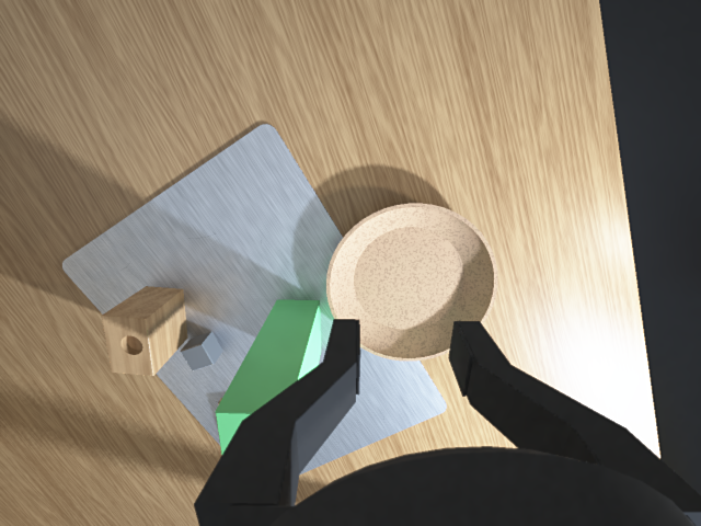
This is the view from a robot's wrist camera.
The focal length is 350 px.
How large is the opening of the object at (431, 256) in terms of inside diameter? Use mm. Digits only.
170

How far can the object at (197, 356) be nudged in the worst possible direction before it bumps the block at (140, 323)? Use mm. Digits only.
4

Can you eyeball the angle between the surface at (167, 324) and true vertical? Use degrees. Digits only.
0

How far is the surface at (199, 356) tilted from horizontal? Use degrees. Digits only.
0

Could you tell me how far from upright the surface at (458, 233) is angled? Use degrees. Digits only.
54

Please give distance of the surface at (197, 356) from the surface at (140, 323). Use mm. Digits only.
83

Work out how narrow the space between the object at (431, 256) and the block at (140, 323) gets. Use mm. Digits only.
168

